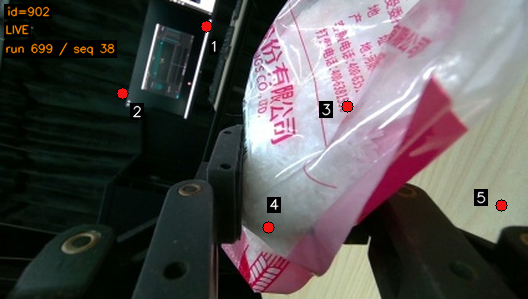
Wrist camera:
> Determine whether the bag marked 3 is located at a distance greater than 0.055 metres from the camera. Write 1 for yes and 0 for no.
1
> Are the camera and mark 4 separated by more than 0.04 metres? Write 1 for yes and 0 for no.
1
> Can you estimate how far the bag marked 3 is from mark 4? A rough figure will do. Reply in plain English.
The straight-line distance between mark 4 and the bag marked 3 is 0.04 metres.
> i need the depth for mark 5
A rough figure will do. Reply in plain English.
Mark 5 sits 0.17 metres from the camera.
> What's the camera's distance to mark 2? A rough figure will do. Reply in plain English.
Looking through the camera, mark 2 is about 1.98 metres away.
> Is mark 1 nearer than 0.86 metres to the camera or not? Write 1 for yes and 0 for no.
0
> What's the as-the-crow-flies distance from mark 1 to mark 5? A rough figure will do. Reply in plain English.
Between mark 1 and mark 5, the distance is 1.70 metres.
